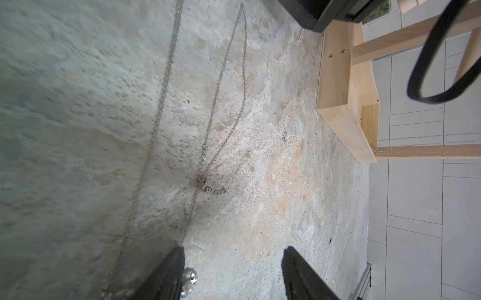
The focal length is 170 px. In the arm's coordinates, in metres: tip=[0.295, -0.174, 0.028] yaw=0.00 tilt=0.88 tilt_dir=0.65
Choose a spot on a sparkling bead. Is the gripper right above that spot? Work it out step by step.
Sparkling bead: pixel (188, 284)
Where the gripper would land: (208, 238)
Error right in the picture ≈ -0.015 m
Error up in the picture ≈ -0.022 m
Picture right, in the arm's axes = (cos(yaw), sin(yaw)) = (cos(0.00), sin(0.00)) = (1.000, 0.000)
Picture up, in the arm's axes = (-sin(yaw), cos(yaw)) = (0.000, 1.000)
Move = error right · picture right + error up · picture up = -0.015 · (1.000, 0.000) + (-0.022) · (0.000, 1.000) = (-0.015, -0.022) m
Goal = tip + move = (0.295, -0.174) + (-0.015, -0.022) = (0.280, -0.196) m
Distance to move = √((-0.015)² + (-0.022)²) = 0.027 m
Lined up (within 0.02 m)? 0.027 ≥ 0.02, so no
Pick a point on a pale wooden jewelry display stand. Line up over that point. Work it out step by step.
Pale wooden jewelry display stand: pixel (343, 103)
Where the gripper would land: (208, 238)
Error right in the picture ≈ 0.188 m
Error up in the picture ≈ 0.118 m
Picture right, in the arm's axes = (cos(yaw), sin(yaw)) = (cos(0.00), sin(0.00)) = (1.000, 0.000)
Picture up, in the arm's axes = (-sin(yaw), cos(yaw)) = (0.000, 1.000)
Move = error right · picture right + error up · picture up = 0.188 · (1.000, 0.000) + 0.118 · (0.000, 1.000) = (0.188, 0.118) m
Goal = tip + move = (0.295, -0.174) + (0.188, 0.118) = (0.483, -0.056) m
Distance to move = √(0.188² + 0.118²) = 0.222 m
Lined up before the move (within 0.02 m)? 0.222 ≥ 0.02, so no
